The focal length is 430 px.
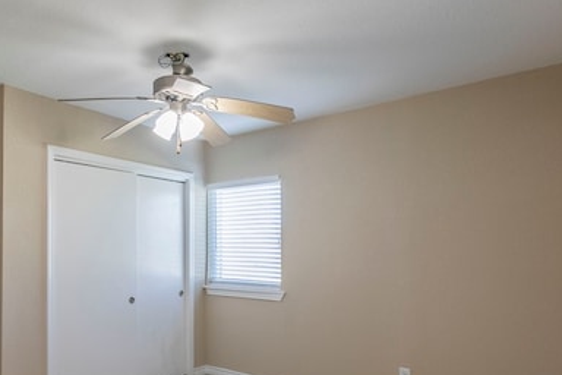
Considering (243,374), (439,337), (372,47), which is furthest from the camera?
(243,374)

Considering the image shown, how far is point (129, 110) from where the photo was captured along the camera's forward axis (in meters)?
3.47

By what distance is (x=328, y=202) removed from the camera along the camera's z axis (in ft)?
12.4

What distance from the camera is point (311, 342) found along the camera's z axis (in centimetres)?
376

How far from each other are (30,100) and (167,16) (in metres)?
1.54

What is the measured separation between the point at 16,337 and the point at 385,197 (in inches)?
116

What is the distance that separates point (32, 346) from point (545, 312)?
345cm

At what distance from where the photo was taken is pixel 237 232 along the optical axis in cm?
433

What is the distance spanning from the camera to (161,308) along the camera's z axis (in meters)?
3.93

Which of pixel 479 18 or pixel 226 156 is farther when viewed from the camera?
pixel 226 156

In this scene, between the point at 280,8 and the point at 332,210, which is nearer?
the point at 280,8

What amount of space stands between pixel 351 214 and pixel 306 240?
0.48 m

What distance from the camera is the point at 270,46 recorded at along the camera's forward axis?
2.49m

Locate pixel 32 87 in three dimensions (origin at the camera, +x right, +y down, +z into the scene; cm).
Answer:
(-176, -71, 284)

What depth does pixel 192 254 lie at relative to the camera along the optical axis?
4274 millimetres

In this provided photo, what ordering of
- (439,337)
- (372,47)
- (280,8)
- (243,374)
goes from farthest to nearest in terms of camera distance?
1. (243,374)
2. (439,337)
3. (372,47)
4. (280,8)

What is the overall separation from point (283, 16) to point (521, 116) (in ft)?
6.05

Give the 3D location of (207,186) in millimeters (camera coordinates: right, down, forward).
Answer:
(-817, -3, 4552)

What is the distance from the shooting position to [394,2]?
2.13m

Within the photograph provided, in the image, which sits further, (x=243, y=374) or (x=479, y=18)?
(x=243, y=374)

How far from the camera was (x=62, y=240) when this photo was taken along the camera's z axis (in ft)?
10.0

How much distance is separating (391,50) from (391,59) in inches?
5.2

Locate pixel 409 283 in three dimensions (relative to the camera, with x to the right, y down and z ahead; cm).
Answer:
(95, 74, 337)
